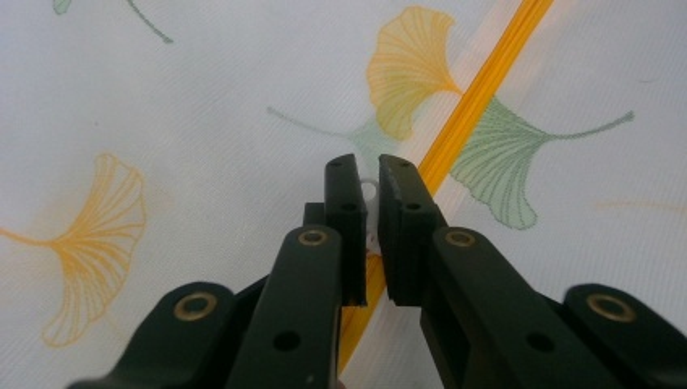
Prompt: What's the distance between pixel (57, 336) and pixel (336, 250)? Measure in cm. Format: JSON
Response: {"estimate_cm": 9.6}

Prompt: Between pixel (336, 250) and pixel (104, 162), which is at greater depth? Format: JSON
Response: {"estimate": "pixel (104, 162)"}

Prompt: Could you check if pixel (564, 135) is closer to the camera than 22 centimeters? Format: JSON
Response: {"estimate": true}

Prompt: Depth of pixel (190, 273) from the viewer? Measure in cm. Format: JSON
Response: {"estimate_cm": 11.1}

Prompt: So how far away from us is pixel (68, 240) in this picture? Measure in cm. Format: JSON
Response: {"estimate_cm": 11.4}

